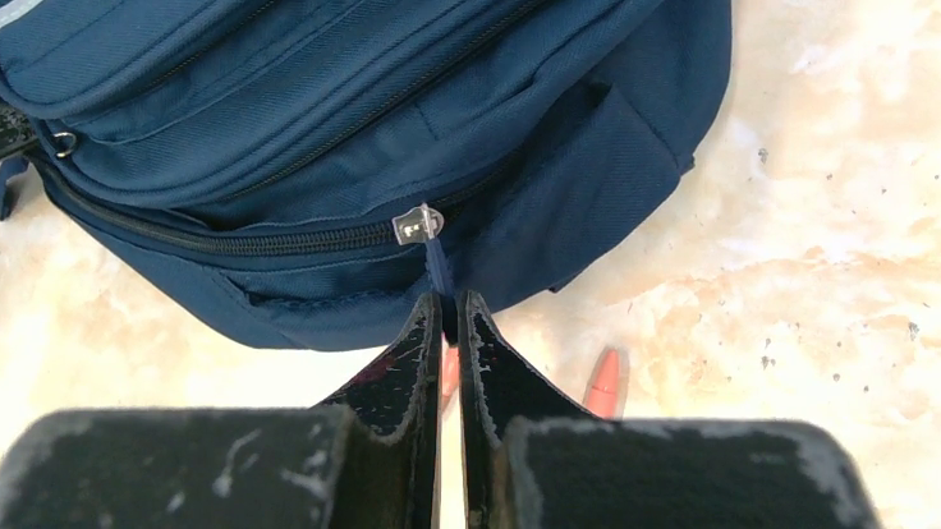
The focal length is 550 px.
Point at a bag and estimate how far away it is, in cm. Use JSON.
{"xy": [283, 76], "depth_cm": 16.9}
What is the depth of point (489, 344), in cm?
10.3
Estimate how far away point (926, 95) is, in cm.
21.2
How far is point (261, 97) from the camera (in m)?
0.171
